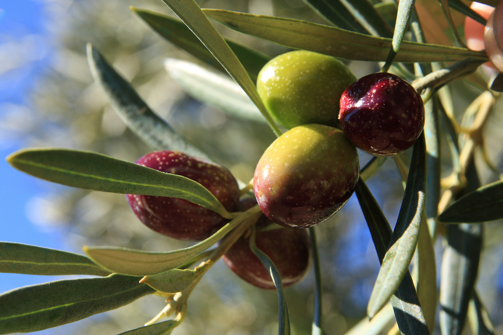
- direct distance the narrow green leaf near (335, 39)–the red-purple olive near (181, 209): 5cm.
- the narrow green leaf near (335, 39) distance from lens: 12cm.
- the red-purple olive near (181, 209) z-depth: 13cm.
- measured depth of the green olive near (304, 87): 13cm.
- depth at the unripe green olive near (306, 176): 11cm.
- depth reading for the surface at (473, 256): 15cm.
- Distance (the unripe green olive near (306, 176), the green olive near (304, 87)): 2cm.
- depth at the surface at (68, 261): 12cm.
